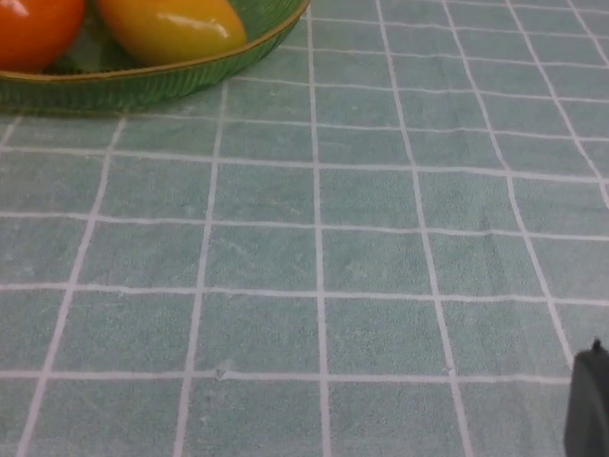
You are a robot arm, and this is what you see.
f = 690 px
**Question:** What depth would a depth sensor at the camera report for point column 16, row 294? (in metres)
**Answer:** 0.272m.

**Question:** Does point column 112, row 369 appear closer to the camera than point column 78, row 215 in this picture? (Y/N)
**Answer:** Y.

**Question:** please estimate depth for point column 561, row 154
(in metres)
**Answer:** 0.361m.

**Question:** How much distance separates the camera from point column 571, row 145? (in metres)
**Answer:** 0.368m.

